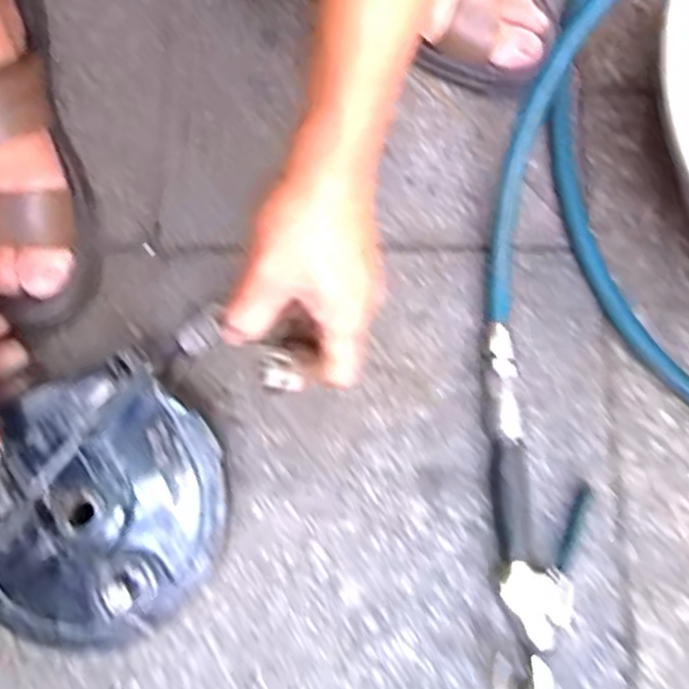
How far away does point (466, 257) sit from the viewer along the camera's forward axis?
547 mm

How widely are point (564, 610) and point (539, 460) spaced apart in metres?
0.087

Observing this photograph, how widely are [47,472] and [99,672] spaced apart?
0.131 meters

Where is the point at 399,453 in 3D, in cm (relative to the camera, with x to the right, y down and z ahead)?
(3.6, 6.8, 53.0)

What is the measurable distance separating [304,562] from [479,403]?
0.147m

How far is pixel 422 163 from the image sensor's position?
55.6 centimetres

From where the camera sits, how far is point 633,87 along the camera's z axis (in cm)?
56.6

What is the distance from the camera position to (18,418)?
0.481 m

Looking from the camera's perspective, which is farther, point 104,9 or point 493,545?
point 104,9

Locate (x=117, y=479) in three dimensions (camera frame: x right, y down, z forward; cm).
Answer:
(-12.6, 7.3, 47.7)

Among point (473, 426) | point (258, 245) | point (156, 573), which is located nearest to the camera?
point (258, 245)

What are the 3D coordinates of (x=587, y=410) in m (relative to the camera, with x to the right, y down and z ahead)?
(0.161, 0.042, 0.527)

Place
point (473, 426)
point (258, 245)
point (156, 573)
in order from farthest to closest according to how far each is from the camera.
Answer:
point (473, 426) > point (156, 573) > point (258, 245)

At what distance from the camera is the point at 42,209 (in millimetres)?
521

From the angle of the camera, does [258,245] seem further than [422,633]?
No

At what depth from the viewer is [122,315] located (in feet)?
1.812

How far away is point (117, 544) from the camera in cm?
47.3

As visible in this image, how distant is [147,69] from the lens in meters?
0.568

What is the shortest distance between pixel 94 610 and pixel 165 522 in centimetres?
5.8

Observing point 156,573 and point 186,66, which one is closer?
point 156,573

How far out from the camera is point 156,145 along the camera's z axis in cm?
56.3

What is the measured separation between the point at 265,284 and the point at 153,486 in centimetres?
14.6

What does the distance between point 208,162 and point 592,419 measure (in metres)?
0.315
